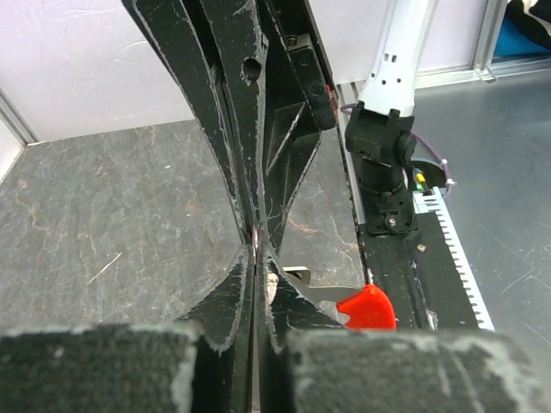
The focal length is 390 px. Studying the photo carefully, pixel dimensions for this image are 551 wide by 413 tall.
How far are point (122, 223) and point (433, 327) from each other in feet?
1.643

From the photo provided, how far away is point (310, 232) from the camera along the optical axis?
584 mm

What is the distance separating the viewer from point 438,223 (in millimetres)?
558

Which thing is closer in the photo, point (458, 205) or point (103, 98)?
point (458, 205)

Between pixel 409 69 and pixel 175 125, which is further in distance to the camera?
pixel 175 125

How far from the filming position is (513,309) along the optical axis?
463 millimetres

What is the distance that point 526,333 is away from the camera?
44.3 cm

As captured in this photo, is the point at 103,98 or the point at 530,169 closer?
the point at 530,169

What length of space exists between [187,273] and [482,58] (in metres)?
0.694

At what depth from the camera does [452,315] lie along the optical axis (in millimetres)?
468

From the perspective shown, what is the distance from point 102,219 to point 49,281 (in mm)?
130

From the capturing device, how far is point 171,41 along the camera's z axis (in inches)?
6.15

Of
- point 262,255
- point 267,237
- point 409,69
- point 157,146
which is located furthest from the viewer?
point 157,146

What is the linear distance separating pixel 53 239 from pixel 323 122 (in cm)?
61.8

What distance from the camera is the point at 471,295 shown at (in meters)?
0.483

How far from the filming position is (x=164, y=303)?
1.768 feet

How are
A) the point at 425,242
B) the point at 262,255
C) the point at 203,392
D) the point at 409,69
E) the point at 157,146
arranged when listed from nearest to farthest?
the point at 203,392
the point at 262,255
the point at 409,69
the point at 425,242
the point at 157,146

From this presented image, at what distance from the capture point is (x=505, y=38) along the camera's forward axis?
76.0cm

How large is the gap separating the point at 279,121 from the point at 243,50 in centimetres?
4.3

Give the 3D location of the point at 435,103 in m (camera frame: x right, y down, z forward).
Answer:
(0.302, -0.197, 0.746)

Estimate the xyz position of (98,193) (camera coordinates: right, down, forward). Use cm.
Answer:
(-33.5, -2.6, 72.2)

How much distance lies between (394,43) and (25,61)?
733mm

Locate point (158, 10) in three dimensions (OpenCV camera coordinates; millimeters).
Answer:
(-46, -78, 151)
